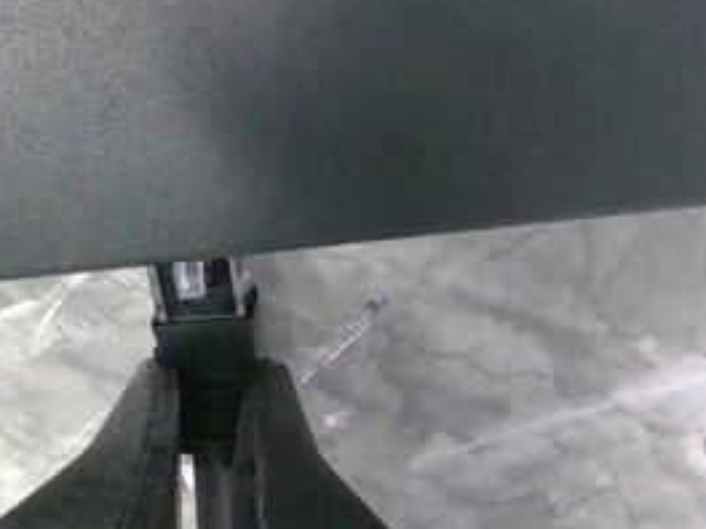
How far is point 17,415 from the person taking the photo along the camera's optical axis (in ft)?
0.52

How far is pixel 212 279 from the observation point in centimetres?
13.6

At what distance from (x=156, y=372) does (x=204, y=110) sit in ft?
0.12

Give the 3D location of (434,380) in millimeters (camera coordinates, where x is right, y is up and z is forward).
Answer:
(11, -17, 154)

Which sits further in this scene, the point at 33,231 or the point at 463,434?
the point at 463,434

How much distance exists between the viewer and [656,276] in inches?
5.76

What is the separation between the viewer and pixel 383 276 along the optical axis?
14.7 centimetres

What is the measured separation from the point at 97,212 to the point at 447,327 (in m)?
0.05

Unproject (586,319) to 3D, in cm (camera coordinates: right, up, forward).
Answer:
(3.2, -0.8, 14.9)

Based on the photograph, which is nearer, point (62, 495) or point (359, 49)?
point (62, 495)

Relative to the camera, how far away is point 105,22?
0.363 feet

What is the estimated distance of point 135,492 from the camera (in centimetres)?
9.3

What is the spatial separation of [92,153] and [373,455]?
67 millimetres

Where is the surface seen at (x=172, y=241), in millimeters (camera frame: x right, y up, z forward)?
(-21, 3, 122)

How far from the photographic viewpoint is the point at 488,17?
0.361 feet

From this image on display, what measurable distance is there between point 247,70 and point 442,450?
0.232 ft

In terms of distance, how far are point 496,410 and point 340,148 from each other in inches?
2.19

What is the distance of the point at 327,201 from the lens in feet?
0.39

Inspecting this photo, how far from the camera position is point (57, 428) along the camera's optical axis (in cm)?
15.9

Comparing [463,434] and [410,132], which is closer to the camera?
[410,132]

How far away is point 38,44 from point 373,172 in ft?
0.13

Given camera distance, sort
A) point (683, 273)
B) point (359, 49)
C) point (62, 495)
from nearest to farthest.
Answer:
point (62, 495)
point (359, 49)
point (683, 273)

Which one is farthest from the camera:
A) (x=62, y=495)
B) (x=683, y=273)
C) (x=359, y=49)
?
(x=683, y=273)
